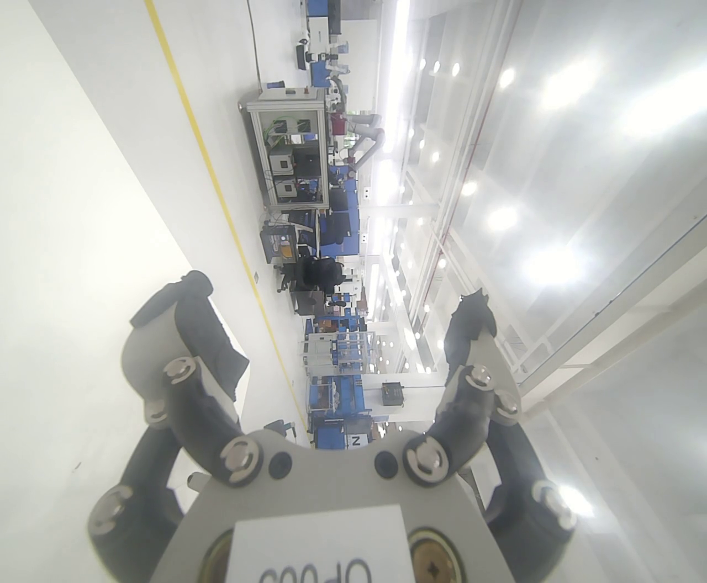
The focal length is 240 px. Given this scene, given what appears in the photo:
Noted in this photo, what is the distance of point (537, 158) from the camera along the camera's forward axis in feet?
14.45

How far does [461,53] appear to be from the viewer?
5668 mm

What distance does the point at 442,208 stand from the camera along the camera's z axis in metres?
6.61

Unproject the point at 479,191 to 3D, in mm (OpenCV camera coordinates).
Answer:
(3271, -2306, 5773)

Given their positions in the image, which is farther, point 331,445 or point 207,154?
point 331,445

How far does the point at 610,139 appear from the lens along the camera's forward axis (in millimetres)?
3353

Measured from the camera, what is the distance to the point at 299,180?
135.45 inches

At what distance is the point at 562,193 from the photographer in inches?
159.11

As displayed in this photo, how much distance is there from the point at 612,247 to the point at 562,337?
1858mm

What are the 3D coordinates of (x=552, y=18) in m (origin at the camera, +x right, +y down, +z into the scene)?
(3.482, -4.456, 4.045)

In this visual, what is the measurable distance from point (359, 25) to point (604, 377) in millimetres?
8579

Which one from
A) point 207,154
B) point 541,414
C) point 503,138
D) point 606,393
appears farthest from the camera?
point 541,414

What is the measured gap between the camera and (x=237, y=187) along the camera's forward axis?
100.09 inches

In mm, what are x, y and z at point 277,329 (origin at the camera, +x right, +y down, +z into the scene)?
(-999, 627, 3885)

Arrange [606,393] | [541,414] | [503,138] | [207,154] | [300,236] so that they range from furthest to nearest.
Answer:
[541,414]
[503,138]
[606,393]
[300,236]
[207,154]

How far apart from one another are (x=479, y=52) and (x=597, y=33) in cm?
235.5

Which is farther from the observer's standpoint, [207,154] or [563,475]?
[563,475]

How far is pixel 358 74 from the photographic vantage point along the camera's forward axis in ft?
19.26

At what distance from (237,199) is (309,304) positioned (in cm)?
309.0

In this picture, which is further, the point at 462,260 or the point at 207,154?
the point at 462,260

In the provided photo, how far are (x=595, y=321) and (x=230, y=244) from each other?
17.911 ft

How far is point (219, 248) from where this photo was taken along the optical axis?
213.4 cm

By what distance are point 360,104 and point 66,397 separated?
7.78 metres
